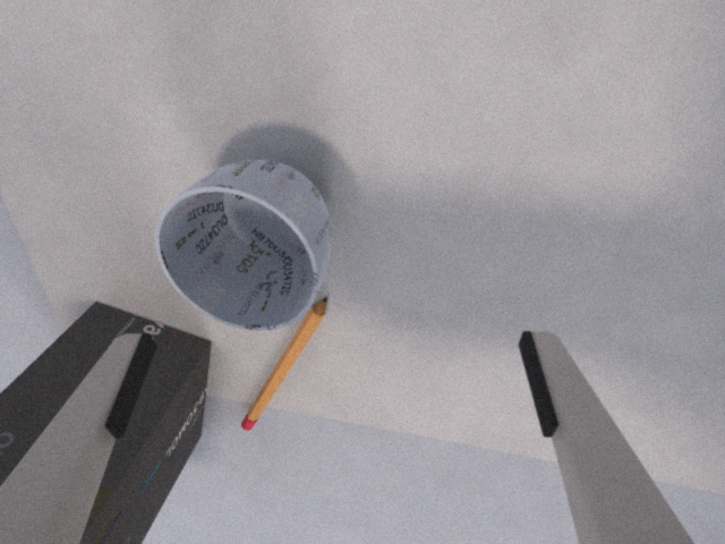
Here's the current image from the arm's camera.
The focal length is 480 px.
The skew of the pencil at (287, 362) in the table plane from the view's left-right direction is 63°.
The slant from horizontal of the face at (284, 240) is 0°.
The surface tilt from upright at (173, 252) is 1°.
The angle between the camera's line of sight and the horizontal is 53°.
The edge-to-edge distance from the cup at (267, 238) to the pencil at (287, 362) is 2.2 cm.
